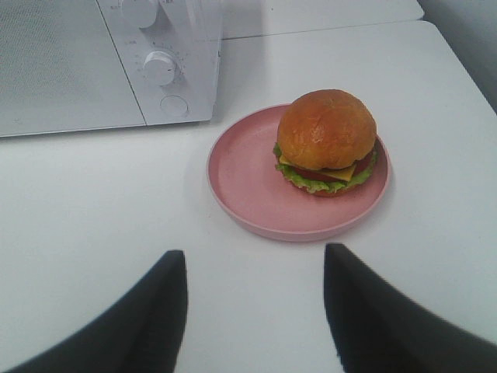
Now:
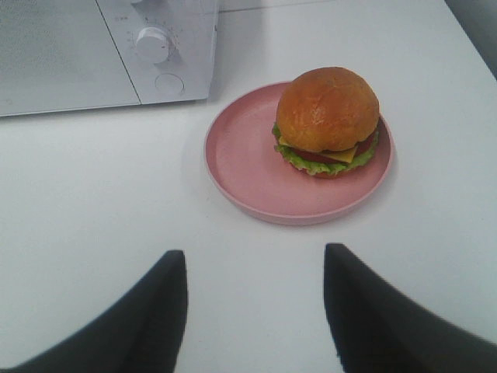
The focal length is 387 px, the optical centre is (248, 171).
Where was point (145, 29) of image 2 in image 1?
[152, 53]
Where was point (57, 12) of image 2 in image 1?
[69, 37]
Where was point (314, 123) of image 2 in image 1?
[314, 141]
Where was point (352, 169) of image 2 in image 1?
[350, 187]
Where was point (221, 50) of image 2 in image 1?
[224, 75]
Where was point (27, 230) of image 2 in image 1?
[32, 245]
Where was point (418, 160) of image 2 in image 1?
[416, 180]
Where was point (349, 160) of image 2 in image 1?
[348, 178]
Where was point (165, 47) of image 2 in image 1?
[171, 69]
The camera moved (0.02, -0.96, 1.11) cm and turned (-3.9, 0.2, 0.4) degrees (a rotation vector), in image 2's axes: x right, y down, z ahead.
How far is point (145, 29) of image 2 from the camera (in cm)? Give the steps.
Match in image 1: (152, 53)
Lens distortion: small
Corrected for the turn = (152, 53) rotated by (3.9, -0.2, -0.4) degrees = (147, 24)
Shift in y = 24 − 29 = -5 px, too small to triangulate
Estimated depth ≈ 42.9 cm
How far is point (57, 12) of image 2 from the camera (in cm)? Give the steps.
Match in image 1: (69, 37)
Lens distortion: small
Corrected for the turn = (69, 37) rotated by (3.9, -0.2, -0.4) degrees = (62, 8)
Shift in x = 62 − 57 = 5 px, too small to triangulate
Estimated depth ≈ 41.8 cm
